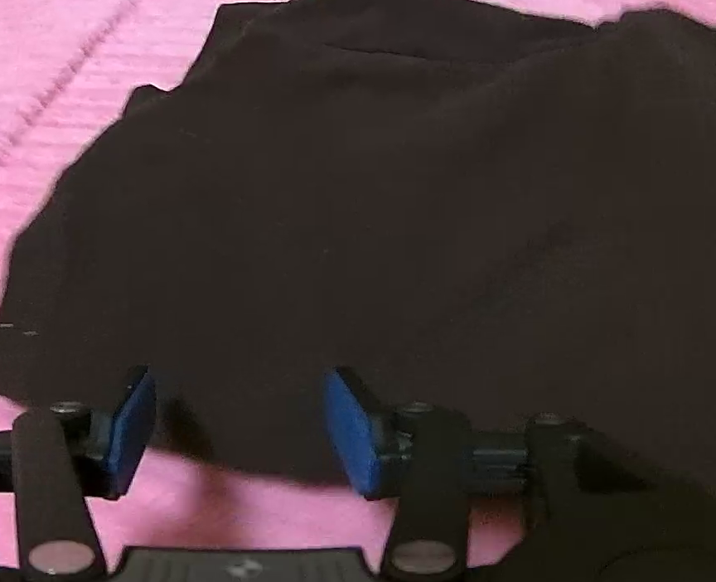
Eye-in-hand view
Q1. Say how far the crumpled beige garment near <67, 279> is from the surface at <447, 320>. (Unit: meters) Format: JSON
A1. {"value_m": null}

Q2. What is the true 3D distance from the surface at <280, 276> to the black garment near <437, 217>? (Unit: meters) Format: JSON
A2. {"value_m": 0.058}

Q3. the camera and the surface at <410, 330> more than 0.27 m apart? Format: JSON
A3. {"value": false}

